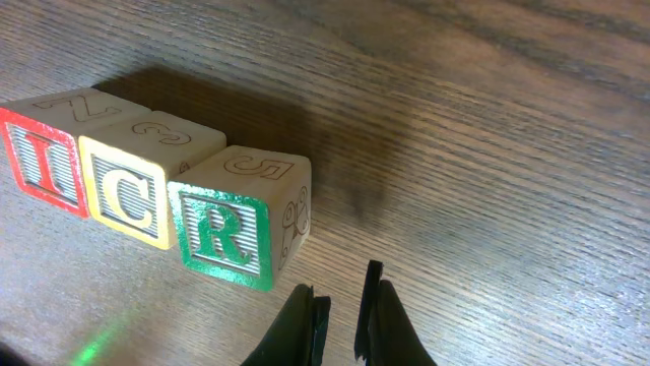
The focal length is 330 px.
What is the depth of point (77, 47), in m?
0.115
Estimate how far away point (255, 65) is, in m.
0.097
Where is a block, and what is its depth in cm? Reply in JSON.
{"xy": [240, 198], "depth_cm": 8.1}
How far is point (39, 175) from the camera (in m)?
0.103
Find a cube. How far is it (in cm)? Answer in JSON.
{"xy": [147, 147], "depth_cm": 9.2}
